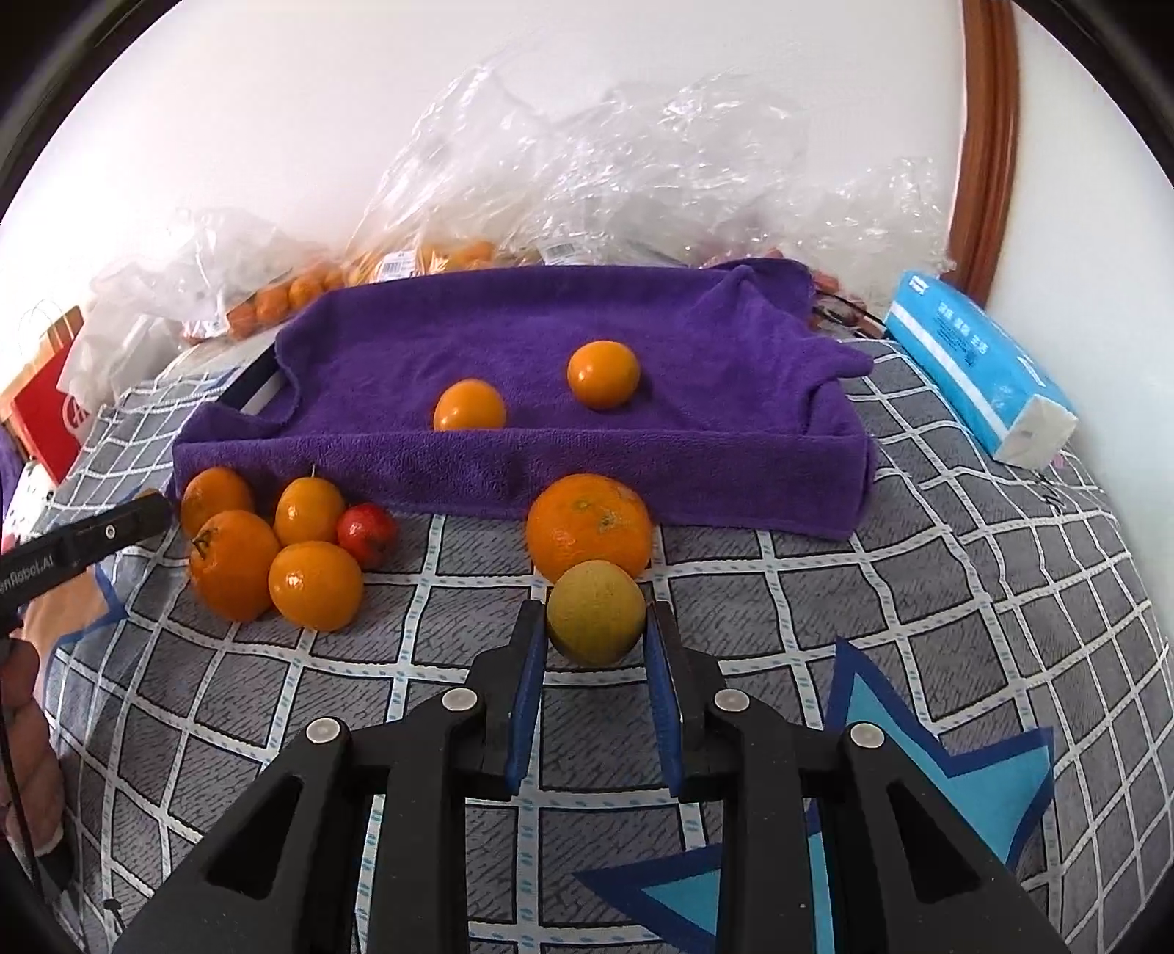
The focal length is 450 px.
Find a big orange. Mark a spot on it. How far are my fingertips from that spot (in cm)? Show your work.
Where the fingertips would meet: at (599, 624), depth ≈ 12.9 cm
Big orange: at (589, 525), depth ≈ 13.6 cm
Forward = object depth - fingertip depth = 13.6 - 12.9 = 0.7 cm
Right of the fingertips ≈ -0.3 cm
Down from the fingertips ≈ -2.9 cm
Straight-line distance = sqrt(forward^2 + right^2 + down^2) = sqrt(0.7^2 + (-0.3)^2 + (-2.9)^2) = 3.0 cm
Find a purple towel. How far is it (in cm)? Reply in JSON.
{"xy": [514, 470], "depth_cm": 15.8}
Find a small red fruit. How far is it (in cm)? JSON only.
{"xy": [367, 533], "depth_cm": 14.7}
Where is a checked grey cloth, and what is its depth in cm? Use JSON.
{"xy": [954, 588], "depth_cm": 13.1}
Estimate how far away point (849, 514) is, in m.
0.16
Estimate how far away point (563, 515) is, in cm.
13.9
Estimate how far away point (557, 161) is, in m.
0.32
